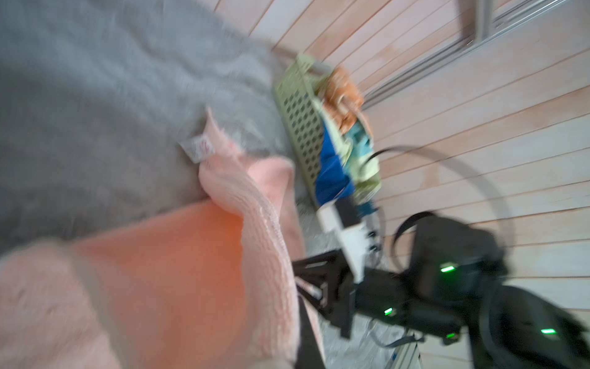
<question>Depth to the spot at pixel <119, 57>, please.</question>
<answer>~23.3 centimeters.</answer>
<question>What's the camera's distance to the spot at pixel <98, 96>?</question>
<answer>~20.8 centimeters.</answer>
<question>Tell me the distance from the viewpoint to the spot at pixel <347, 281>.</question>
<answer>~23.8 centimeters.</answer>
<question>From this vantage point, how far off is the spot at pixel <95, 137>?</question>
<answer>~19.7 centimeters.</answer>
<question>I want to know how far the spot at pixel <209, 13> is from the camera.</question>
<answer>~35.8 centimeters.</answer>
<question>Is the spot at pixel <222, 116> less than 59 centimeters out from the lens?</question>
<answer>Yes.</answer>
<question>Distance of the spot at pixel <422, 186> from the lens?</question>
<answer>~67.4 centimeters.</answer>
